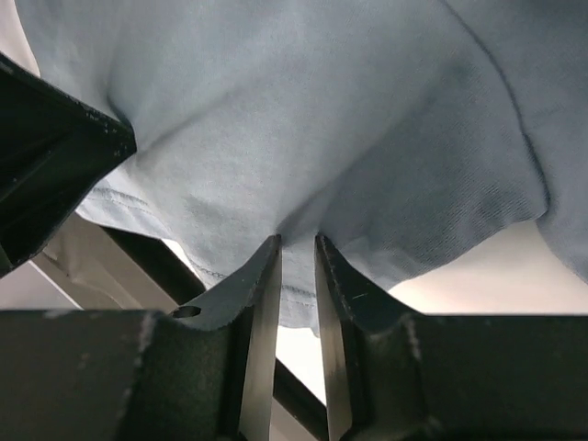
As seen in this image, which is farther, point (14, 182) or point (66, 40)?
point (66, 40)

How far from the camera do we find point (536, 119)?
3.81 inches

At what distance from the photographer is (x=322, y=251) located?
0.127 m

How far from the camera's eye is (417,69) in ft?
0.331

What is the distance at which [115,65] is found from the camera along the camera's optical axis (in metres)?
0.152

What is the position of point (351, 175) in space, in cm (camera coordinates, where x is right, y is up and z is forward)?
(2.0, 1.4, 12.7)

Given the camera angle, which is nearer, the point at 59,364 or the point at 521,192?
the point at 59,364

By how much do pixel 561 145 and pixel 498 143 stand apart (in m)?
0.016

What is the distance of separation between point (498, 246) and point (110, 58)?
0.570 ft

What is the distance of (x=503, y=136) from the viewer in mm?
103

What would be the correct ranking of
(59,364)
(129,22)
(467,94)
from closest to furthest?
(59,364)
(467,94)
(129,22)

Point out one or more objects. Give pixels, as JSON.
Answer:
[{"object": "hem", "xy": [297, 276]}]

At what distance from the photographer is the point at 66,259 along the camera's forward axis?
0.273m

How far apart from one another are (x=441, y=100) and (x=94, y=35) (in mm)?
144

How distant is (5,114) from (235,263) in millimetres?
103

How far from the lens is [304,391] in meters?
0.238

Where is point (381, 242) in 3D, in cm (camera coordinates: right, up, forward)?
(3.2, -1.1, 13.2)

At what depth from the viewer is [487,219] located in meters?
0.114
